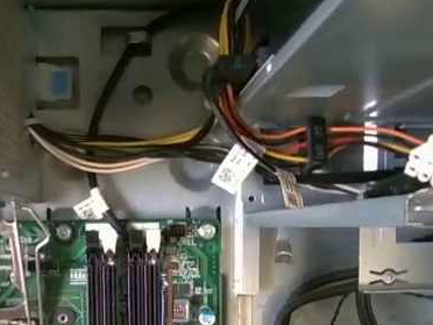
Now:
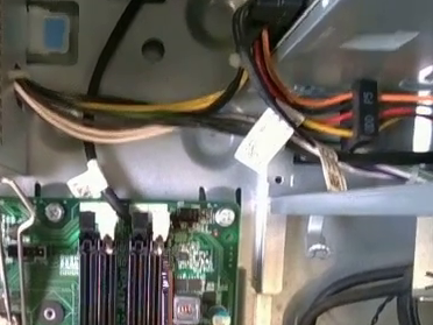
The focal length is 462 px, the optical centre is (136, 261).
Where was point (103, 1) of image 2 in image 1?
[99, 55]
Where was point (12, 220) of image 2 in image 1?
[29, 241]
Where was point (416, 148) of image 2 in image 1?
[366, 167]
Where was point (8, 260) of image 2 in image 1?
[27, 273]
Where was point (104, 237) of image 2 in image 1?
[107, 251]
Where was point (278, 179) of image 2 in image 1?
[251, 198]
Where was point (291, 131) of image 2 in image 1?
[256, 160]
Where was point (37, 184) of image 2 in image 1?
[49, 209]
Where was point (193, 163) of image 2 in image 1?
[180, 186]
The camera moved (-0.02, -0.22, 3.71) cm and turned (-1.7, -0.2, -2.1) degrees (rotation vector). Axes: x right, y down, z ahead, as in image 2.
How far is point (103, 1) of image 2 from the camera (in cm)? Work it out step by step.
Match in image 1: (99, 55)
Lens distortion: small
Corrected for the turn = (99, 55) rotated by (1.7, 0.2, 2.1) degrees = (108, 37)
Shift in y = 37 - 1 = 36 px
Pixels from centre = 37 - 261 = -224 px
Depth = (focal length · move down - pixels from centre · move ahead) / shift = (462 · (-0.22) - (-224) · 3.71) / 36 = (-101.64 - (-831.04)) / 36 = 729.4 / 36 = 20.3 cm
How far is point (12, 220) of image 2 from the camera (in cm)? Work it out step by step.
Match in image 1: (29, 241)
Lens distortion: small
Corrected for the turn = (29, 241) rotated by (1.7, 0.2, 2.1) degrees = (32, 223)
Shift in x = 32 - 12 = 20 px
Pixels from centre = 32 - 136 = -104 px
Depth = (focal length · move right - pixels from centre · move ahead) / shift = (462 · (-0.02) - (-104) · 3.71) / 20 = (-9.24 - (-385.84)) / 20 = 376.6 / 20 = 18.8 cm
